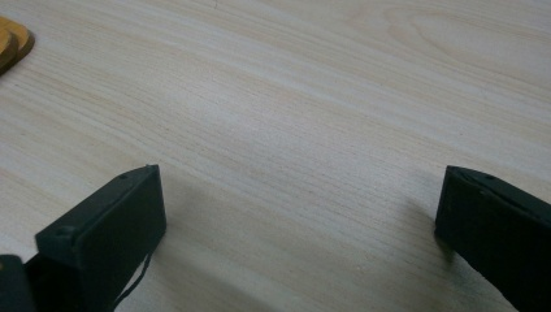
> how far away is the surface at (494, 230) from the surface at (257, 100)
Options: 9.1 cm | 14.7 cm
9.1 cm
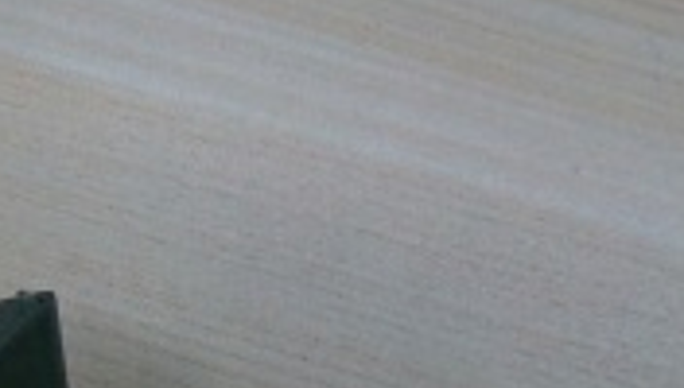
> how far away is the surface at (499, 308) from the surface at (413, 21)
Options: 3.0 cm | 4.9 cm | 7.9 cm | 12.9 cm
4.9 cm
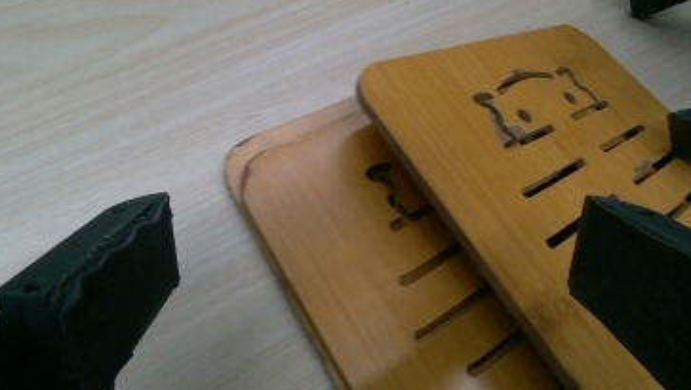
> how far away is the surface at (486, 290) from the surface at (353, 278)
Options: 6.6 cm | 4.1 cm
4.1 cm
